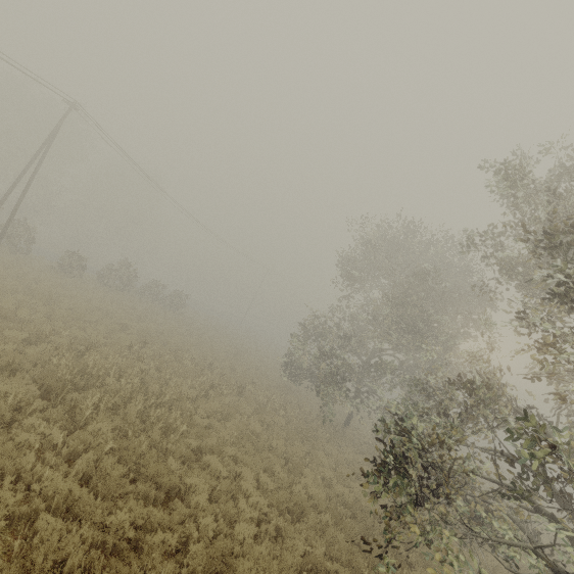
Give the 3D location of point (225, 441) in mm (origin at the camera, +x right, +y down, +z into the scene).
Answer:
(-2152, 5288, 11341)

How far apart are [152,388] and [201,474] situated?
15.9 ft

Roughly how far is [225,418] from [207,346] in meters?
12.2

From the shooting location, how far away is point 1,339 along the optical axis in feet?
34.7

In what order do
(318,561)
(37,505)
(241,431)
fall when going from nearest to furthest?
(37,505), (318,561), (241,431)

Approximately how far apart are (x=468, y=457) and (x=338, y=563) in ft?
12.5

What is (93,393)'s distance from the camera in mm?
9215

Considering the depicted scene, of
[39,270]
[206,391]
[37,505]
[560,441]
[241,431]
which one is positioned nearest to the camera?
[560,441]

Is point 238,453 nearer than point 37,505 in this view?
No

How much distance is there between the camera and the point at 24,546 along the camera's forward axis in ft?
16.8

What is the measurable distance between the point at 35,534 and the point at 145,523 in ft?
6.20

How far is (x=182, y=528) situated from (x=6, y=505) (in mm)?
3028

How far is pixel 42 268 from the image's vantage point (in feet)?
82.2

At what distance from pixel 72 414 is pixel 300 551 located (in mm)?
6576

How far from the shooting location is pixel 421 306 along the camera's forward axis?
16.7m

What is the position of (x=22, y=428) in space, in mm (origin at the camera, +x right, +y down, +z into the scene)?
(-6031, 3217, 7296)

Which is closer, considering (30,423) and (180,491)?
(30,423)

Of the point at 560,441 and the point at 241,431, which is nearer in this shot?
the point at 560,441

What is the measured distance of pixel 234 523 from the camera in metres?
7.79

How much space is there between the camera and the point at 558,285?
5699mm
